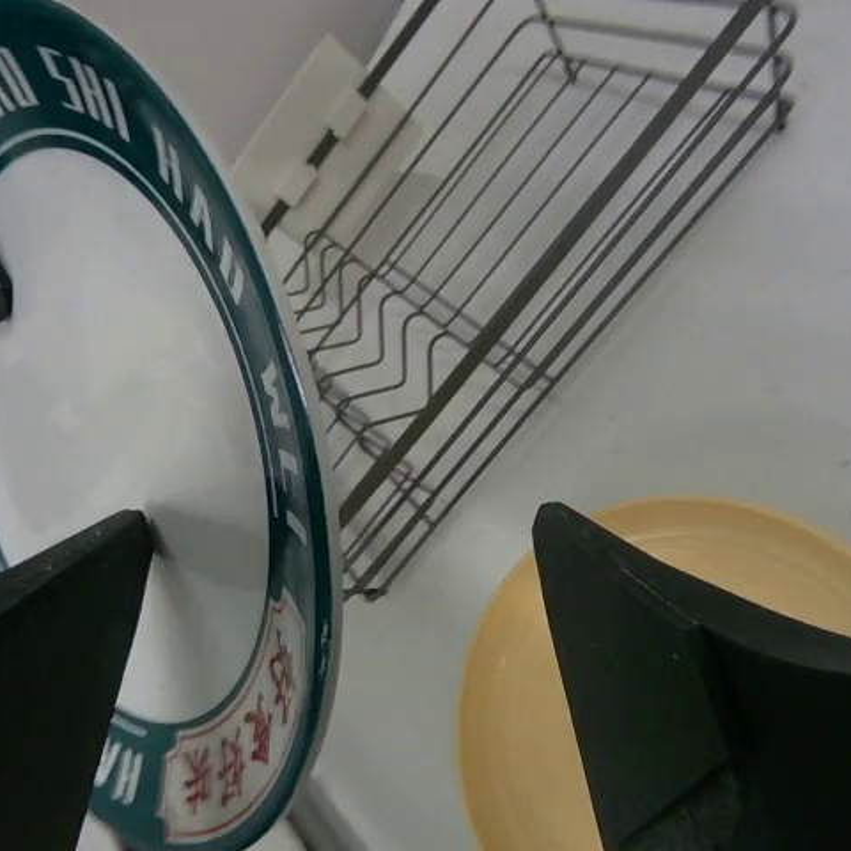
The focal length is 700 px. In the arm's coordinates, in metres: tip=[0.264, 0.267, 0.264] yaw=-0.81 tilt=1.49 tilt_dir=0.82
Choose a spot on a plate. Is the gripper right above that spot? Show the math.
Plate: pixel (518, 757)
Where the gripper would land: (342, 521)
Error right in the picture ≈ -0.091 m (measured in the arm's xy plane; from this camera angle, the point appears right of the landing spot)
Error up in the picture ≈ -0.010 m
Picture right, in the arm's axes = (cos(yaw), sin(yaw)) = (cos(-0.81), sin(-0.81)) = (0.689, -0.724)
Picture up, in the arm's axes = (-sin(yaw), cos(yaw)) = (0.724, 0.689)
Move = error right * picture right + error up * picture up = -0.091 * (0.689, -0.724) + (-0.010) * (0.724, 0.689) = (-0.070, 0.059) m
Goal = tip + move = (0.264, 0.267) + (-0.070, 0.059) = (0.194, 0.326) m
Length of the move = sqrt((-0.070)^2 + 0.059^2) = 0.092 m
Lined up (within 0.02 m)? 0.092 >= 0.02, so no
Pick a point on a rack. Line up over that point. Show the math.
Rack: pixel (585, 137)
Where the gripper would land: (342, 521)
Error right in the picture ≈ 0.025 m
Error up in the picture ≈ 0.359 m
Picture right, in the arm's axes = (cos(yaw), sin(yaw)) = (cos(-0.81), sin(-0.81)) = (0.689, -0.724)
Picture up, in the arm's axes = (-sin(yaw), cos(yaw)) = (0.724, 0.689)
Move = error right * picture right + error up * picture up = 0.025 * (0.689, -0.724) + 0.359 * (0.724, 0.689) = (0.277, 0.229) m
Goal = tip + move = (0.264, 0.267) + (0.277, 0.229) = (0.541, 0.496) m
Length of the move = sqrt(0.277^2 + 0.229^2) = 0.359 m
Lined up already (within 0.02 m)? 0.359 >= 0.02, so no
